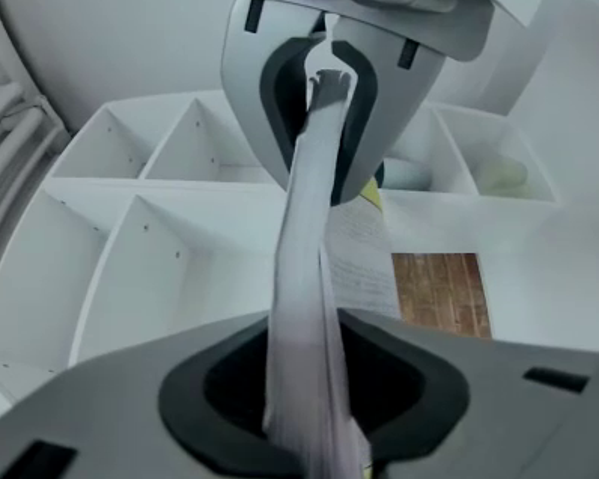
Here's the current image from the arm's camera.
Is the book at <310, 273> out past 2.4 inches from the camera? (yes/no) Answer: yes
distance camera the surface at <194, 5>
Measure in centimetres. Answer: 46.2 centimetres
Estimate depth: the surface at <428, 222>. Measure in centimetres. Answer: 39.6 centimetres
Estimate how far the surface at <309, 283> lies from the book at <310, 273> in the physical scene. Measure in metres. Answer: 0.006 metres
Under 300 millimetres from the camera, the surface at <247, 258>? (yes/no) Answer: no
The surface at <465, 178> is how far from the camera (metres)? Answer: 0.343 metres
